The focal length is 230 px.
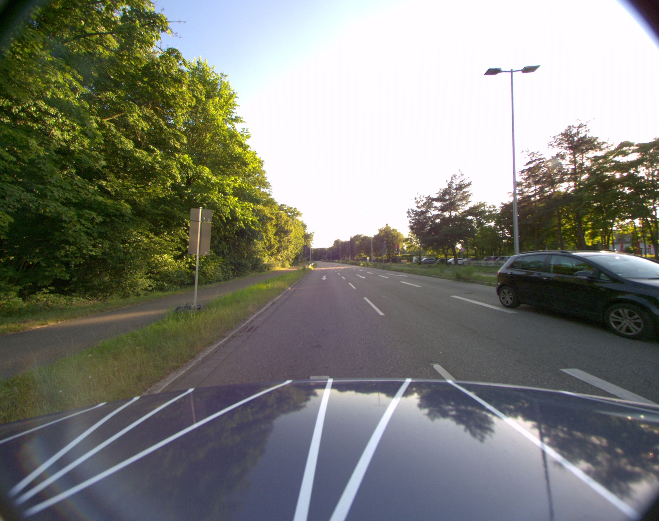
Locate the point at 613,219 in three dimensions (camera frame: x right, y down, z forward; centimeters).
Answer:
(3503, -541, 2865)

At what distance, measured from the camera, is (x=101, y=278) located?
8.76m

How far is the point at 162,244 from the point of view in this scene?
33.7 feet

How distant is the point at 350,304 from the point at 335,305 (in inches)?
23.0

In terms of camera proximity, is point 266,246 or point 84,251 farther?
point 266,246

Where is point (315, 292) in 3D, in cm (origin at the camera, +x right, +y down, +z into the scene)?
(-82, 152, 1210)

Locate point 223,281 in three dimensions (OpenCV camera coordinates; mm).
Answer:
(-7564, 1335, 16335)

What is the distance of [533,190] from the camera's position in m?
40.6

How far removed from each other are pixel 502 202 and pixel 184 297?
54.5 meters

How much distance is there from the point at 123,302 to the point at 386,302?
1000cm

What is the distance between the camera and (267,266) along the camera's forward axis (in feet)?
96.9

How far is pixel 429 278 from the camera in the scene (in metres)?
17.2

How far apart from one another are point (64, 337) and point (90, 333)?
1.28ft

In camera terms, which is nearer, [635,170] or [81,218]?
[81,218]

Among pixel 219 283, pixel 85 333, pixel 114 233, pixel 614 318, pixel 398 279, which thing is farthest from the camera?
pixel 398 279

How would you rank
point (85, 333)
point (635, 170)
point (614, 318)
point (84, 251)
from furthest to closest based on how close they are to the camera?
point (635, 170)
point (84, 251)
point (85, 333)
point (614, 318)

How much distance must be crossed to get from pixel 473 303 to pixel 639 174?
39.5 meters

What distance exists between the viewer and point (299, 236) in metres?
56.3

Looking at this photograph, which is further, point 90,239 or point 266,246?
point 266,246

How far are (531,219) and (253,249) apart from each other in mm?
44575

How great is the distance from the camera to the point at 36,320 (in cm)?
609

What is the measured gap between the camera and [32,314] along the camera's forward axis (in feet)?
19.9

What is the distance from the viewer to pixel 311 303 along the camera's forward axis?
357 inches
